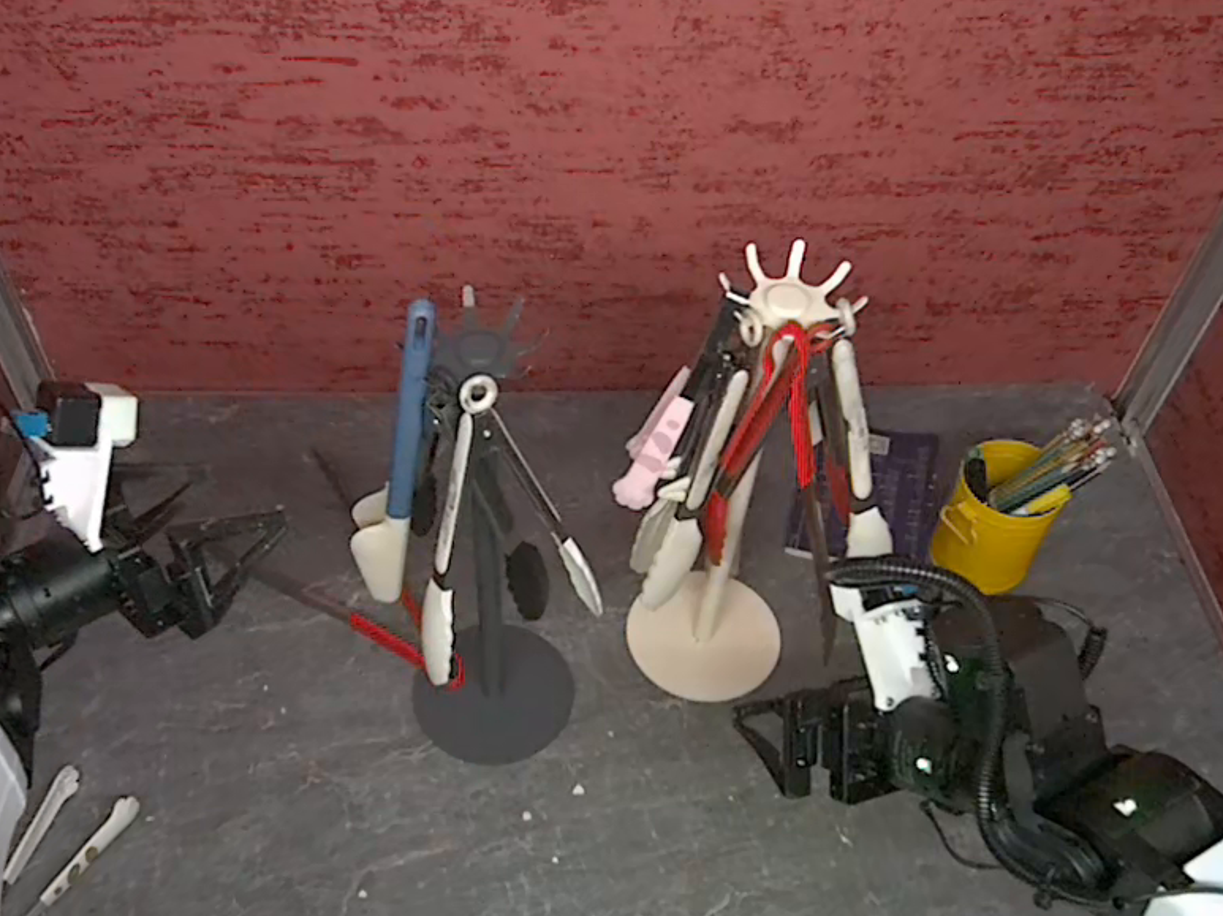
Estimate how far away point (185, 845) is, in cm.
91.7
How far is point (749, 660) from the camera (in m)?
1.033
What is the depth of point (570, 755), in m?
0.972
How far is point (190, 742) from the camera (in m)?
0.983
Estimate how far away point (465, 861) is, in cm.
91.0
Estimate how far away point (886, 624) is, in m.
0.707
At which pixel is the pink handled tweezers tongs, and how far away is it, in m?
(652, 454), 0.800 m
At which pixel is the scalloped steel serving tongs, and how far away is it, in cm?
(670, 532), 82.2 cm
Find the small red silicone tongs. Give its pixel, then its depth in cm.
(796, 339), 70.5 cm
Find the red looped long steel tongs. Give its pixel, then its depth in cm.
(812, 342), 72.2 cm
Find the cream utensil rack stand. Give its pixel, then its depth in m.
(703, 639), 1.038 m
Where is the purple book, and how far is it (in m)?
(907, 473), 1.160 m
